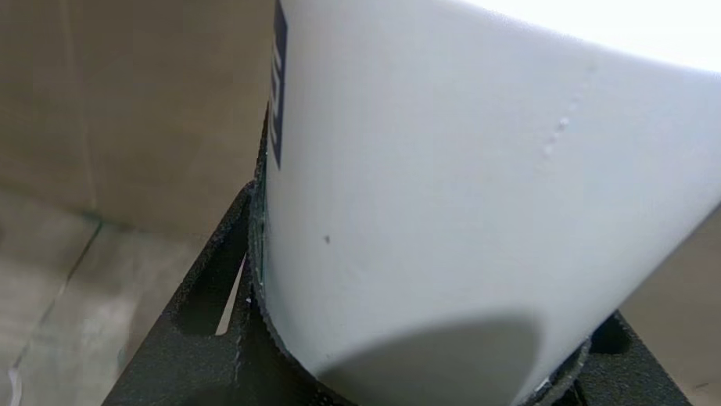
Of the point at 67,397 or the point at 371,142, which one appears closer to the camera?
the point at 371,142

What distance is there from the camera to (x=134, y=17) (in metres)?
0.272

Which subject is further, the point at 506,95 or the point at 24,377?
the point at 24,377

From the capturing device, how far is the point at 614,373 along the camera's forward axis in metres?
0.080

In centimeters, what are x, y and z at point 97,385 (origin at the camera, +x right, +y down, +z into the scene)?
(-19.9, 13.7, 36.7)

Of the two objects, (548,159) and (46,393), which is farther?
(46,393)

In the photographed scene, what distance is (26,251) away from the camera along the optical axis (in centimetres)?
43.2

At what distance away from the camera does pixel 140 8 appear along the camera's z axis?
0.267m

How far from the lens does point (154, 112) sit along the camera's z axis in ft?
1.062

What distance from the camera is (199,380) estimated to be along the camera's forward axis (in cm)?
7.1

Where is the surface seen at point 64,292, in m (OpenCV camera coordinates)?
(-0.253, 0.076, 0.414)

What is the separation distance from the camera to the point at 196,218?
1.323ft

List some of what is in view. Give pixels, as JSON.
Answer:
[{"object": "white bottle", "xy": [459, 207]}]

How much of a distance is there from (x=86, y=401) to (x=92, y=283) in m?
0.105

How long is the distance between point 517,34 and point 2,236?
1.709ft

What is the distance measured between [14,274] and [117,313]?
100 mm

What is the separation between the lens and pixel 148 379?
0.070 meters

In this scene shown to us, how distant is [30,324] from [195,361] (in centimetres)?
40.7
